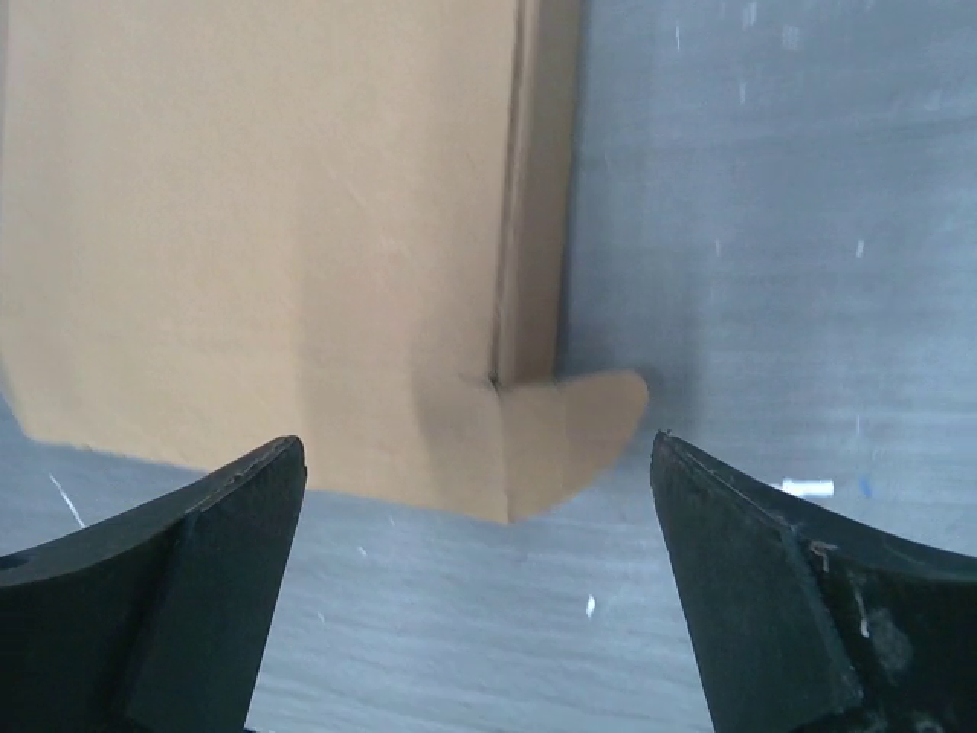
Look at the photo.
how far ahead along the gripper direction is the box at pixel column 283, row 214 Answer: 0.107 meters.
Work out how far left or right the box is from the claw. Answer: 0.072 meters to the left, approximately.
